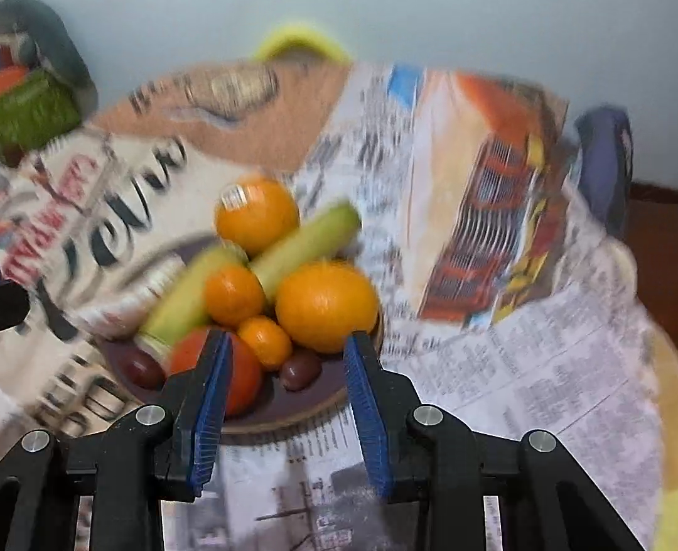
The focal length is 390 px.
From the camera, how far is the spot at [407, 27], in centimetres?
103.0 cm
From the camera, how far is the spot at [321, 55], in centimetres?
110.4 cm
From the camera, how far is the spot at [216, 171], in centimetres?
40.4 cm
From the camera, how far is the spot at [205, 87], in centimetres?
47.8 cm
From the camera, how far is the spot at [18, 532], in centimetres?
3.6 cm
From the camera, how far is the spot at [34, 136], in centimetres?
107.6 cm
